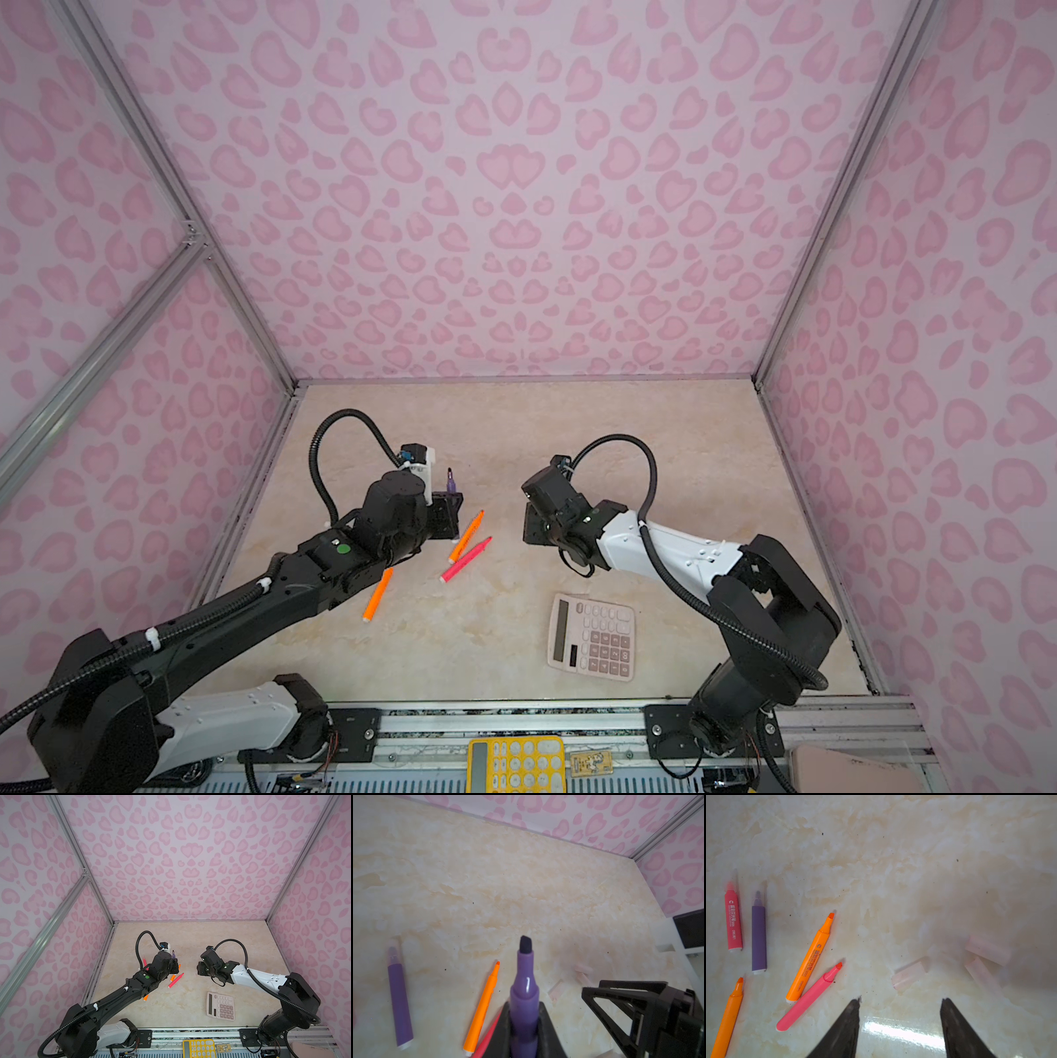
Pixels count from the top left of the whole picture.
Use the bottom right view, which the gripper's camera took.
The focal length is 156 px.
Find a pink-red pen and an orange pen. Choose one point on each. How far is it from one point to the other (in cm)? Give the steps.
Pink-red pen: at (733, 923), depth ≈ 26.0 cm
Orange pen: at (808, 957), depth ≈ 20.0 cm
Difference across the image ≈ 16.5 cm
Depth difference = 26.0 − 20.0 = 6.0 cm
Straight-line distance = √(difference across the image² + depth difference²) = √(16.5² + 6.0²) = 17.6 cm
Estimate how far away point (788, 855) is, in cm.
25.3
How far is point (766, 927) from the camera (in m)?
0.25
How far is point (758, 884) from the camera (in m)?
0.27
